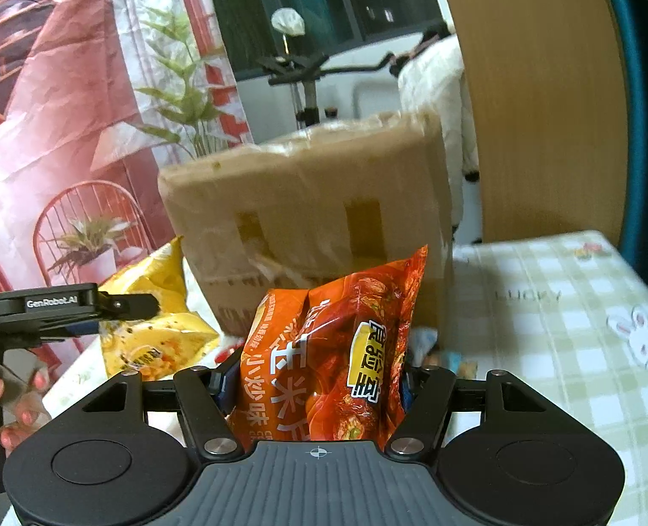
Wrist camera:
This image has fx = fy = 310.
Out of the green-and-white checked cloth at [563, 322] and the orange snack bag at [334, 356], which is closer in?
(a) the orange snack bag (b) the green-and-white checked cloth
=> (a) the orange snack bag
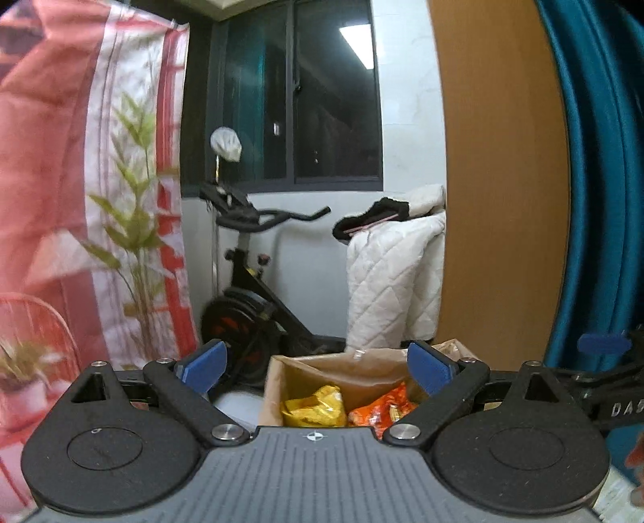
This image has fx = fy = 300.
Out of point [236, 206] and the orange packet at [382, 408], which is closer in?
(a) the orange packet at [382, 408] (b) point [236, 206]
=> (a) the orange packet at [382, 408]
